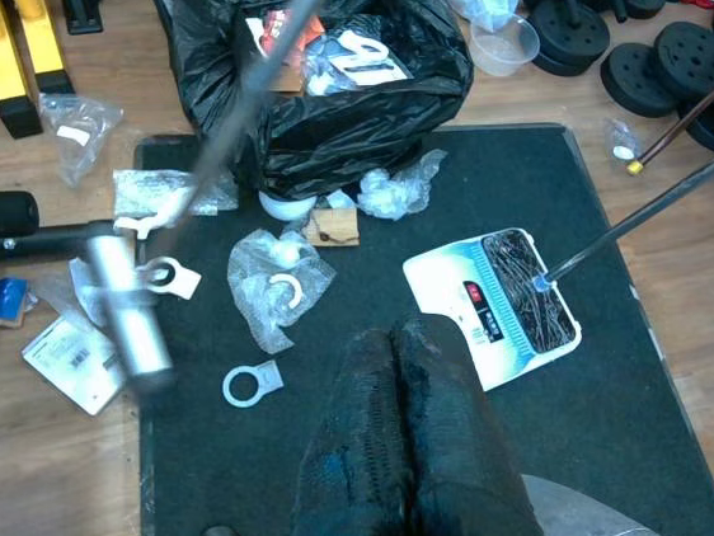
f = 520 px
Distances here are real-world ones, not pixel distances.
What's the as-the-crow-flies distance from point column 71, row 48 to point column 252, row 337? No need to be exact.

Roughly 63cm.

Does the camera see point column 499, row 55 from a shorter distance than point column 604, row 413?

No.

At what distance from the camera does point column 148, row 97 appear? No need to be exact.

Roughly 91cm.

